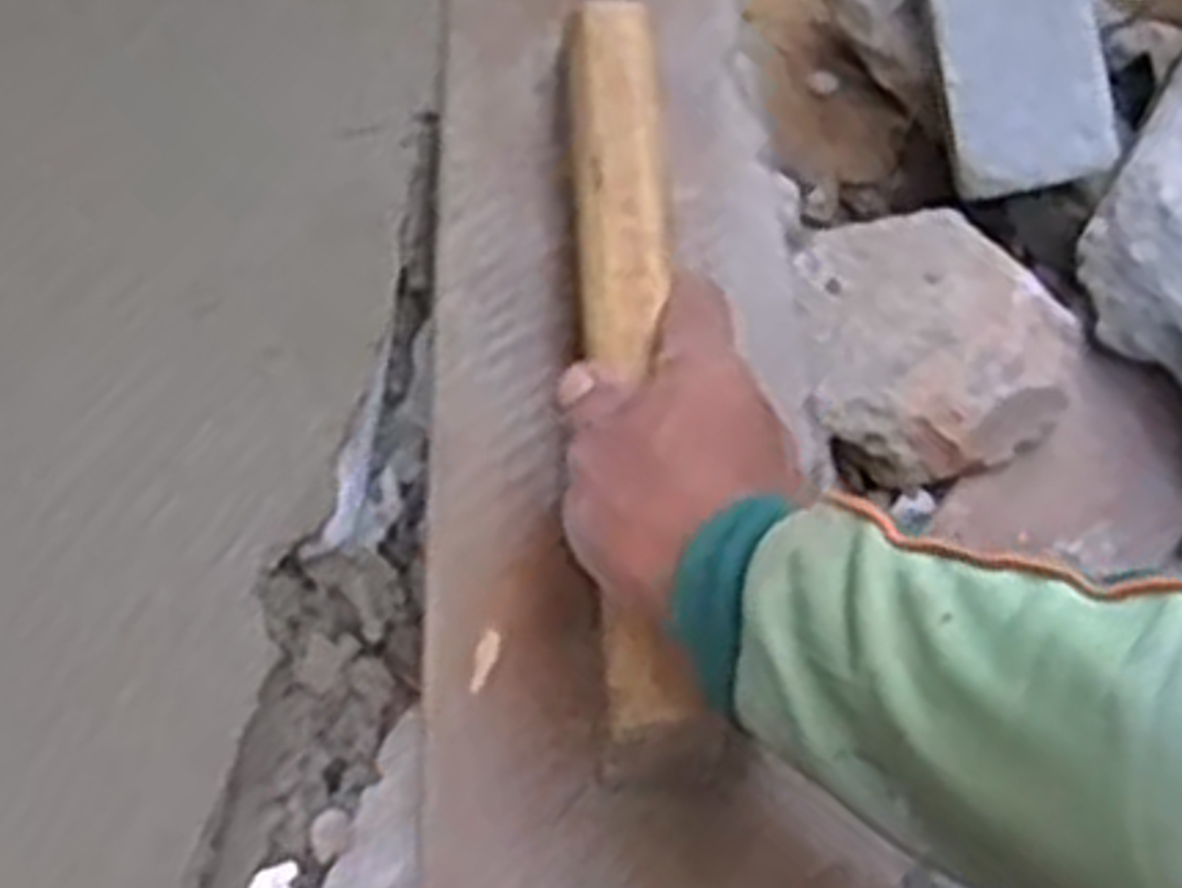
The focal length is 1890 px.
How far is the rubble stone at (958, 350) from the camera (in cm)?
84.1
